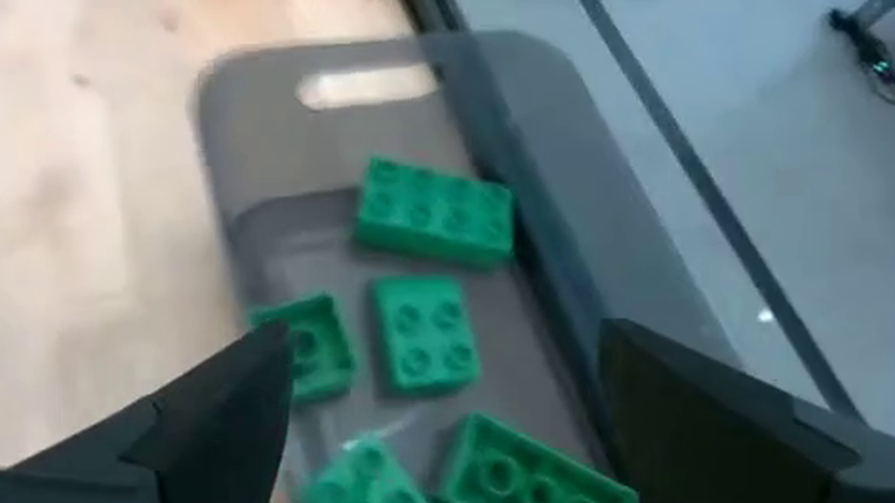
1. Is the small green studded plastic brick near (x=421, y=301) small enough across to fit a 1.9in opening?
Yes
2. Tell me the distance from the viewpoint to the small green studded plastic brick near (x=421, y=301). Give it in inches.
Estimated at 9.0in.
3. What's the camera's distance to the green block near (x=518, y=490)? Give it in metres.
I'd say 0.201m.
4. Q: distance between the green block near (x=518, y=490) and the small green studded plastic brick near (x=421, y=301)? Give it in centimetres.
About 7.1cm apart.
